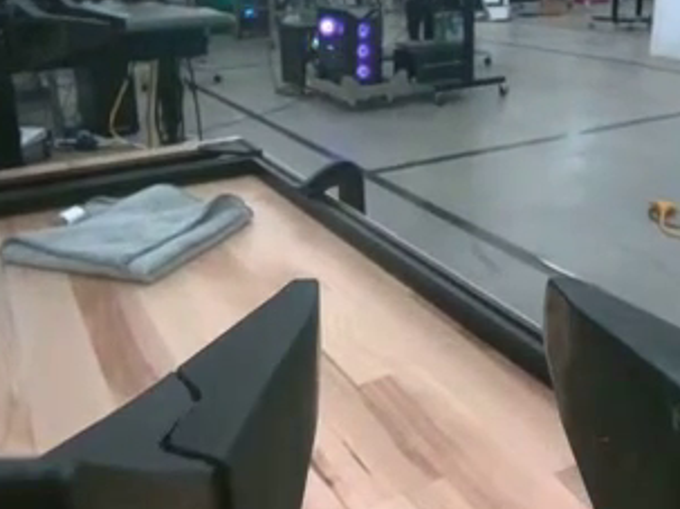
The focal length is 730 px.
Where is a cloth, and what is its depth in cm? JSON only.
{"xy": [140, 234], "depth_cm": 62.7}
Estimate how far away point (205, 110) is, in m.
4.864
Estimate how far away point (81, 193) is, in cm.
75.6
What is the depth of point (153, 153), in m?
0.851
